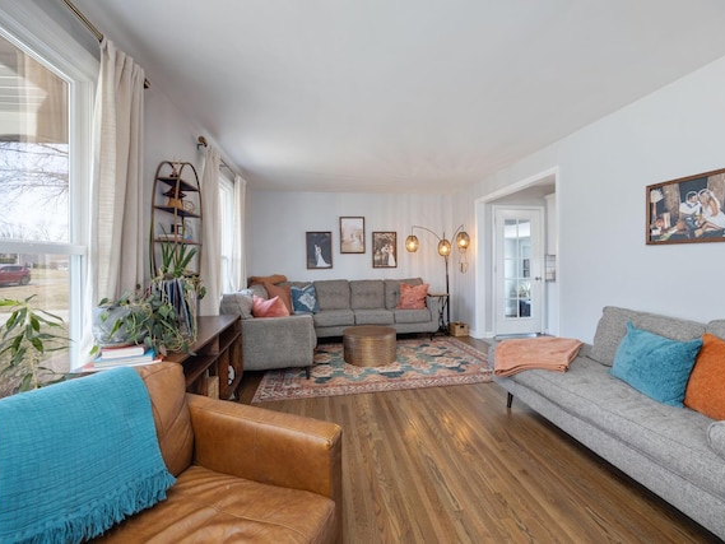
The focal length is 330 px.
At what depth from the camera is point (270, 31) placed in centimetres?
176

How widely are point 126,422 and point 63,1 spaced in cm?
173

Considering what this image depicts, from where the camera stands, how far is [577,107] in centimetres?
254

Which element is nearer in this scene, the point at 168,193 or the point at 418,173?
the point at 168,193

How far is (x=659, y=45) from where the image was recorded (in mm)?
1804

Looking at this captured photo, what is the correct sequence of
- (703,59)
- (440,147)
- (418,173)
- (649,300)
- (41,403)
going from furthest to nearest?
(418,173) → (440,147) → (649,300) → (703,59) → (41,403)

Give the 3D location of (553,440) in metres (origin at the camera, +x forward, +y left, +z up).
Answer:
(2.20, -1.29, -1.14)

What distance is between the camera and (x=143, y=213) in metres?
2.10

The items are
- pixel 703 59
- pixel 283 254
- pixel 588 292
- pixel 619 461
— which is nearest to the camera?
pixel 619 461

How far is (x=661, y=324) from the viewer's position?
6.83 ft

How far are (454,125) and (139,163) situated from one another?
2.40m

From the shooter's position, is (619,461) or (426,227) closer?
(619,461)

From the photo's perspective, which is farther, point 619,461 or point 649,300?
point 649,300

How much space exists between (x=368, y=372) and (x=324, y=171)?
2.60 meters

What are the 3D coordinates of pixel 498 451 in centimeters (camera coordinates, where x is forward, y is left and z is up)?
(208, -87, -114)

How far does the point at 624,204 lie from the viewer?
2.57 meters

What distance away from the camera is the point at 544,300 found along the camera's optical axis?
17.3 feet

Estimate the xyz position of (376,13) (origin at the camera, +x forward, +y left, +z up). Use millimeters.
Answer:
(1615, -72, 1256)

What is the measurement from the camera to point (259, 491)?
1.14 m

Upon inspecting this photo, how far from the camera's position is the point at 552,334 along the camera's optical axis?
513cm

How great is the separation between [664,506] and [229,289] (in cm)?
415

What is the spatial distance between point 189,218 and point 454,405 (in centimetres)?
279

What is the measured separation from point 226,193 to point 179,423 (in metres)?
3.42
